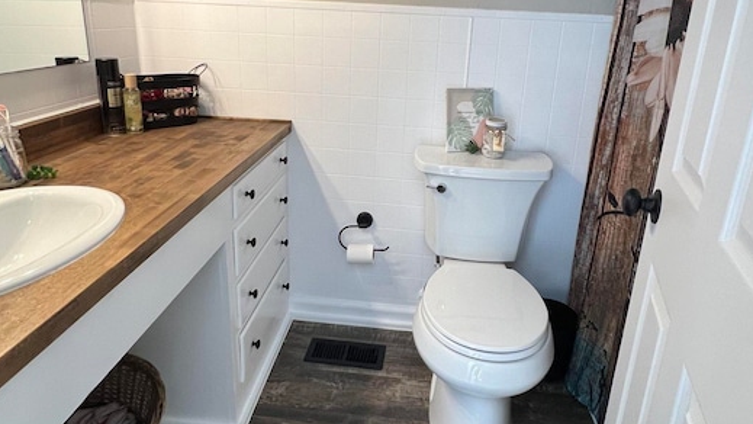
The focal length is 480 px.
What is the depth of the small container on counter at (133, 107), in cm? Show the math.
Opposite edges: (129, 73), (135, 134)
Physical size ≈ 19.9 cm
Apparent size = √((135 - 129)² + (134 - 73)²) = 61 px
Distance = focal length × physical size / apparent size = 480 × 19.9 / 61 = 156.6 cm
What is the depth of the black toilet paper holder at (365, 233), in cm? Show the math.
Opposite edges: (339, 245), (388, 246)
Physical size ≈ 18.7 cm
Apparent size = √((388 - 339)² + (246 - 245)²) = 49 px
Distance = focal length × physical size / apparent size = 480 × 18.7 / 49 = 183.2 cm
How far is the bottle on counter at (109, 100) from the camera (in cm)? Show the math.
Opposite edges: (107, 58), (116, 134)
Physical size ≈ 24.3 cm
Apparent size = √((116 - 107)² + (134 - 58)²) = 77 px
Distance = focal length × physical size / apparent size = 480 × 24.3 / 77 = 151.5 cm
